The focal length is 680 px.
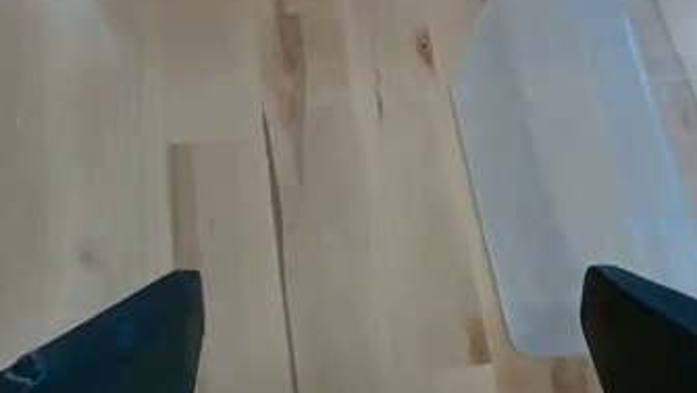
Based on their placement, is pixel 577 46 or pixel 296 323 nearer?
pixel 577 46

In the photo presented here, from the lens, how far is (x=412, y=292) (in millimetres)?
301

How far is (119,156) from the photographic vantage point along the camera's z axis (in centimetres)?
29.3

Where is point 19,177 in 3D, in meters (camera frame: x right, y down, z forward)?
(-0.137, -0.008, 0.282)

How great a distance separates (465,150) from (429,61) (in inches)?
1.94

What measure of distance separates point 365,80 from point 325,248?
0.09m

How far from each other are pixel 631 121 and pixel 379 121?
0.16 meters

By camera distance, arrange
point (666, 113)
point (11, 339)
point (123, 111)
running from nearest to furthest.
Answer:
point (11, 339)
point (123, 111)
point (666, 113)

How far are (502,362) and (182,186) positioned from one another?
160mm

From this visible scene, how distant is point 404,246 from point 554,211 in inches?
3.07

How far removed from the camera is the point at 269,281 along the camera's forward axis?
0.29m

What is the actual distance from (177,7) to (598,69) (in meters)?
0.21

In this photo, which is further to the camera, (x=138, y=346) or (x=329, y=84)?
(x=329, y=84)

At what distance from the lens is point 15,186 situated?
280 mm

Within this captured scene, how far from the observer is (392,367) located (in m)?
0.29

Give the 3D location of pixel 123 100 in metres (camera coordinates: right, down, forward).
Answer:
(-0.100, -0.043, 0.301)

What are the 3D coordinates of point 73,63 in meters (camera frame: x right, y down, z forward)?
(-0.123, -0.060, 0.301)

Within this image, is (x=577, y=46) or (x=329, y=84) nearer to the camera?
(x=577, y=46)

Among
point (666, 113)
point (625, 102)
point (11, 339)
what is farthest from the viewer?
point (666, 113)

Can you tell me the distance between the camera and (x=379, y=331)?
293 mm

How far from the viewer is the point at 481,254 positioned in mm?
313

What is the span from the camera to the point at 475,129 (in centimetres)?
33.0

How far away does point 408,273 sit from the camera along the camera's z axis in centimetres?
30.3
